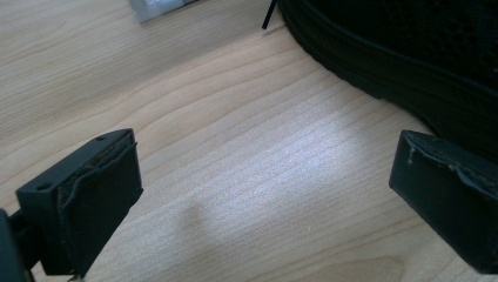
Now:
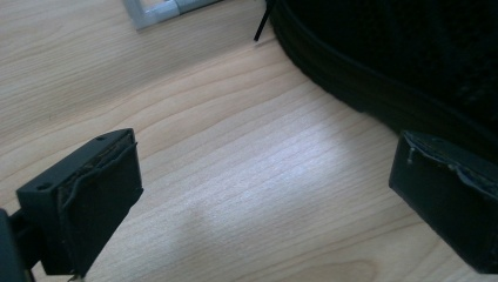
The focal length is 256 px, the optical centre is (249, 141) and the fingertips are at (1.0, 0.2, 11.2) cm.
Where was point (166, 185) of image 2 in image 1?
[174, 180]
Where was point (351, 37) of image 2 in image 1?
[369, 15]
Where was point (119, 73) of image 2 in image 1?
[123, 67]
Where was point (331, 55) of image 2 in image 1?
[347, 38]
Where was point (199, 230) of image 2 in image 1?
[210, 228]
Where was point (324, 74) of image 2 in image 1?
[339, 59]
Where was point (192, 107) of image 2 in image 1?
[199, 99]
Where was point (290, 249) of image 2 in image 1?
[309, 246]
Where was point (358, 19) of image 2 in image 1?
out of view
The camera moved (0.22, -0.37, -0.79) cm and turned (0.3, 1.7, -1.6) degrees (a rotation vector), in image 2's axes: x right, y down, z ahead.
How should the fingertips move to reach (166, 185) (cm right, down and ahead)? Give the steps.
In image 1: (174, 180)
Lens distortion: small
Without the rotation = (174, 180) rotated by (-0.3, -1.7, 1.6) degrees = (165, 180)
Disparity in y = 180 - 185 = -5 px, too small to triangulate
Depth by eye ≈ 13.6 cm
Right of the camera = (x - centre x) * depth / focal length = (166 - 249) * 13.6 / 256 = -4.4 cm
Down from the camera = (y - centre y) * depth / focal length = (185 - 141) * 13.6 / 256 = 2.3 cm
Offset = (right, down, depth) - fingertips = (-4.4, 2.3, 13.6) - (1.0, 0.2, 11.2) = (-5.4, 2.1, 2.4) cm
Between the fingers? no
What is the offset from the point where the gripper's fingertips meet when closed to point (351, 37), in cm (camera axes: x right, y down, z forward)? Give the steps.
In image 1: (369, 15)
Lens distortion: small
Without the rotation = (369, 15) rotated by (-0.3, -1.7, 1.6) degrees = (363, 22)
Disparity in y = 22 - 37 = -15 px
Pixels from centre = 22 - 141 = -119 px
Depth = (focal length * move down - pixels from centre * move ahead) / disparity = (256 * (-0.37) - (-119) * (-0.79)) / (-15) = (-94.72 - 94.01) / (-15) = -188.73 / (-15) = 12.6 cm
Right of the camera = (x - centre x) * depth / focal length = (351 - 249) * 12.6 / 256 = 5.0 cm
Down from the camera = (y - centre y) * depth / focal length = (37 - 141) * 12.6 / 256 = -5.1 cm
Offset = (right, down, depth) - fingertips = (5.0, -5.1, 12.6) - (1.0, 0.2, 11.2) = (4.0, -5.3, 1.4) cm
Between the fingers? no
